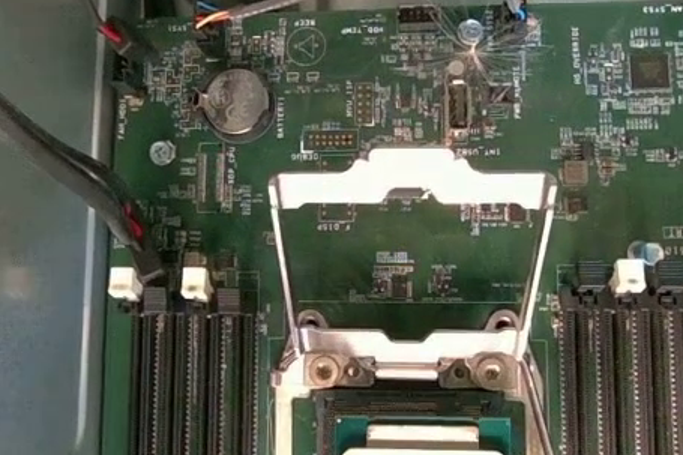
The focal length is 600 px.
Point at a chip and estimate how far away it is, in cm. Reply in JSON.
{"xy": [649, 65], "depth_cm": 17.6}
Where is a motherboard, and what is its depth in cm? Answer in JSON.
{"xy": [674, 132], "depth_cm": 17.4}
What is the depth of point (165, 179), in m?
0.182
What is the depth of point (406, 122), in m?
0.179
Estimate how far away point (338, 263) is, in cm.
17.7
